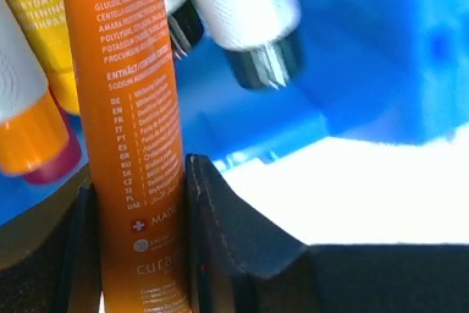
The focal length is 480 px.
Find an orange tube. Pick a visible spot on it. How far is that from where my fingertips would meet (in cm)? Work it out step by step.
Where the fingertips would meet: at (148, 164), depth ≈ 14.9 cm
Orange tube: at (116, 18), depth ≈ 9.8 cm
Ahead = object depth - fingertip depth = 9.8 - 14.9 = -5.1 cm
Right of the fingertips ≈ -0.4 cm
Down from the fingertips ≈ -3.6 cm
Distance = √(ahead² + right² + down²) = √((-5.1)² + (-0.4)² + (-3.6)²) = 6.3 cm
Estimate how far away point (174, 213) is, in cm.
11.5
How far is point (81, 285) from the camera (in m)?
0.091
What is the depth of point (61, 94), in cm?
17.2
